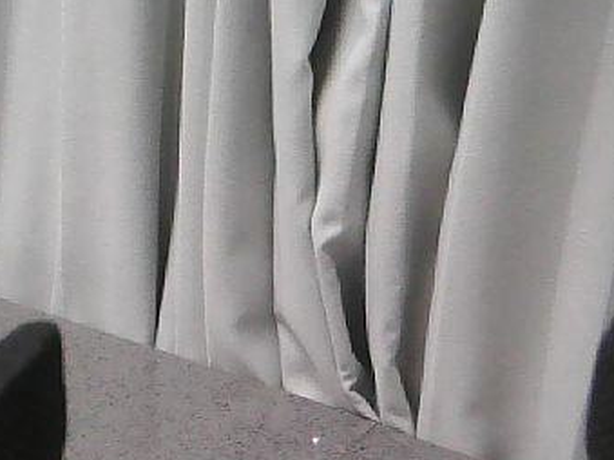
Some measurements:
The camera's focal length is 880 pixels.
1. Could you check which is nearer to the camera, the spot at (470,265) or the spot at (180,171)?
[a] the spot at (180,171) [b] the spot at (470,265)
b
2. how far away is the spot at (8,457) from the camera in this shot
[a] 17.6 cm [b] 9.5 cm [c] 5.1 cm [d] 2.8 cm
b
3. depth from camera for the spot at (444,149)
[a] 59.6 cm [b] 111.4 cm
a
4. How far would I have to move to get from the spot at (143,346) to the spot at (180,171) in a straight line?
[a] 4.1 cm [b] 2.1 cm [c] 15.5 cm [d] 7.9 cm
c
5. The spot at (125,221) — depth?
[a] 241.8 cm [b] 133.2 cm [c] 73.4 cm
c
